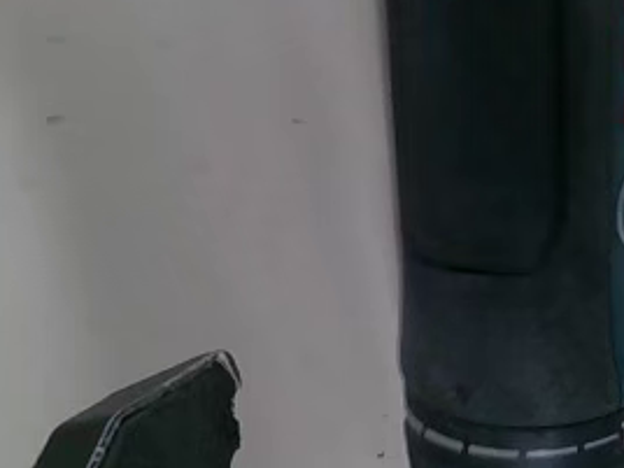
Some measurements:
<question>So how far away from us is the point at (64, 438) in this picture?
1. 8.4 centimetres
2. 13.9 centimetres</question>
<answer>1</answer>
<question>Say which is nearer to the lens: the point at (566, 147) or the point at (154, 26).
1. the point at (566, 147)
2. the point at (154, 26)</question>
<answer>1</answer>
<question>Say the depth of the point at (243, 173).
1. 2.4 centimetres
2. 4.3 centimetres
3. 7.9 centimetres
4. 14.4 centimetres</question>
<answer>4</answer>
<question>How far does the point at (429, 334) lie from the point of view of this shot?
1. 10.4 centimetres
2. 20.1 centimetres</question>
<answer>1</answer>
<question>Could you estimate how far the point at (126, 406) is from the camera?
1. 5.3 centimetres
2. 9.0 centimetres</question>
<answer>2</answer>
<question>What's the camera's distance to the point at (622, 334)?
1. 9.9 centimetres
2. 16.8 centimetres
3. 5.8 centimetres</question>
<answer>1</answer>
<question>I want to know how far the point at (566, 147) is from the point at (126, 406).
1. 5.1 centimetres
2. 3.3 centimetres</question>
<answer>1</answer>
